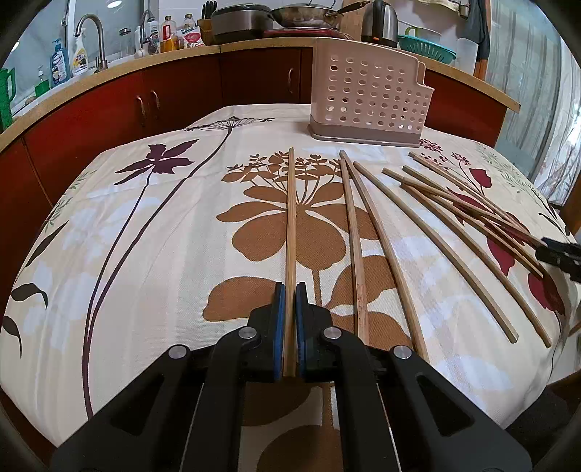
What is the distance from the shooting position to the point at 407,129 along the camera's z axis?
0.921ft

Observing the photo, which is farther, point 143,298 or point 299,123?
point 299,123

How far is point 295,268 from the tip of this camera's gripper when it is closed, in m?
0.019

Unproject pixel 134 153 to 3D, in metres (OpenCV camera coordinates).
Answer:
(-0.256, -0.132, 0.282)

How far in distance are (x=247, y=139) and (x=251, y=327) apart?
0.269m

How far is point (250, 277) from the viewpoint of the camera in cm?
13.9

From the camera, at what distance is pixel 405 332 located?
112 mm

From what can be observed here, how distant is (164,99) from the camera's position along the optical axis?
1.806 ft

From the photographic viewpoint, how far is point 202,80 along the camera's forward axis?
660mm

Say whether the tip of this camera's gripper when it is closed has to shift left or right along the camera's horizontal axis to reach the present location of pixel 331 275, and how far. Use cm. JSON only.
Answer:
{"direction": "right", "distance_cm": 2.6}

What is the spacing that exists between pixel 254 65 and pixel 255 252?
33.06 inches

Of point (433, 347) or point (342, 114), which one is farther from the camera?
point (342, 114)

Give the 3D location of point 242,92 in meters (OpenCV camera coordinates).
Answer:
(-0.201, -0.580, 0.769)

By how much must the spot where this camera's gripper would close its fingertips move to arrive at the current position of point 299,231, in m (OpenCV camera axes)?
(0.006, -0.037, 0.037)

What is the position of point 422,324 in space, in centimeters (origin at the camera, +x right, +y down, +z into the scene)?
(8.2, 5.6, 11.4)

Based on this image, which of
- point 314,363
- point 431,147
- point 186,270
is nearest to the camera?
point 314,363

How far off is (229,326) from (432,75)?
31.14 inches

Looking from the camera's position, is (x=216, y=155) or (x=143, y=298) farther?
(x=216, y=155)

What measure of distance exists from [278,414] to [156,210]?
19.0 centimetres

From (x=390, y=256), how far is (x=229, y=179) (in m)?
0.165

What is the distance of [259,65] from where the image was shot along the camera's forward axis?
660 mm

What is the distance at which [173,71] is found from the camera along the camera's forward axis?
0.524 metres

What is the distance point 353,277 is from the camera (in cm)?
13.9

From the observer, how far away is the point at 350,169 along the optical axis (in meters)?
0.228

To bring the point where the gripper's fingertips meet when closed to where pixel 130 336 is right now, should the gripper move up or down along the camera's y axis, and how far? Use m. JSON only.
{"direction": "down", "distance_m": 0.028}

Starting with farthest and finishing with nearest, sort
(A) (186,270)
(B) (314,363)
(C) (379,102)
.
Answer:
(C) (379,102) > (A) (186,270) > (B) (314,363)

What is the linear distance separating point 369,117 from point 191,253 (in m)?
0.274
